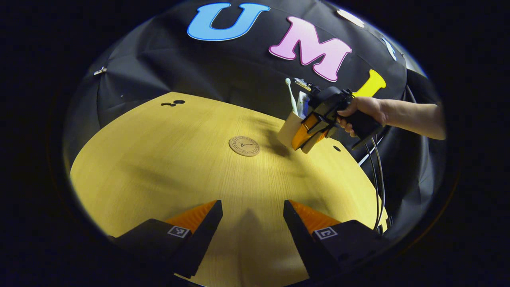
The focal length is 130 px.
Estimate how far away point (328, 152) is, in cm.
53.1
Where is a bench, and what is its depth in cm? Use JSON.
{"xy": [167, 168], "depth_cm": 20.6}
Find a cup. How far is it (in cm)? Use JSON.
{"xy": [290, 128], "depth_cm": 34.3}
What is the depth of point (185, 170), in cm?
22.2
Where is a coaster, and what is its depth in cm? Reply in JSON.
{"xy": [244, 146], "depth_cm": 35.6}
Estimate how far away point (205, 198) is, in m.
0.19
